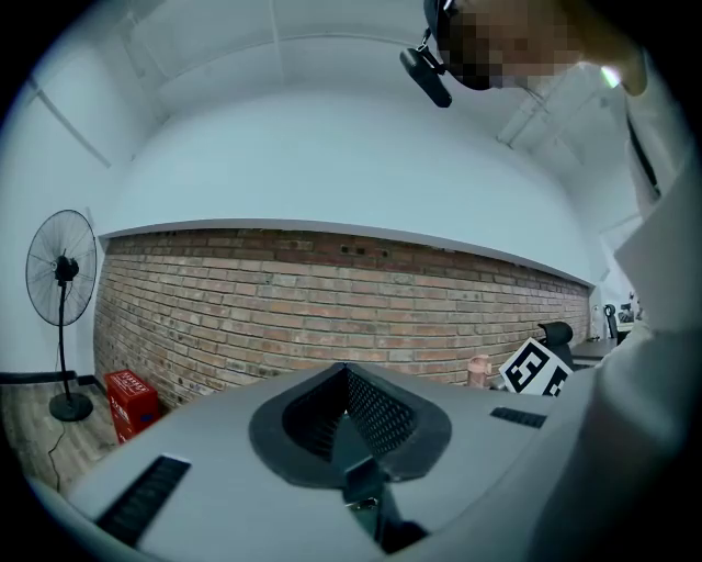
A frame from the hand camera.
Prompt: How much further away from here is the point at [340, 139] than the point at [287, 353]? [cm] Format: JSON
Response: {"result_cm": 11.2}

Prompt: the point at [472, 304] vs the point at [263, 212], which is further away
Format: JSON
Response: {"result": "point at [472, 304]"}

Prompt: Checking: how far is the point at [338, 160] from my camera right now? [cm] Format: JSON
Response: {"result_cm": 74.6}

Prompt: how far is the point at [287, 353] from the point at [340, 139] in real life
[cm] Format: JSON
Response: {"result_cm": 116.8}

Prompt: dist the point at [263, 212] to the point at [472, 304]? [cm] Format: JSON
Response: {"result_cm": 115.6}

Prompt: The point at [414, 338] closer than 50 centimeters to the lens? Format: JSON
Response: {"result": false}

Prompt: distance camera the point at [231, 259]
[cm] Format: JSON
Response: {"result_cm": 74.4}

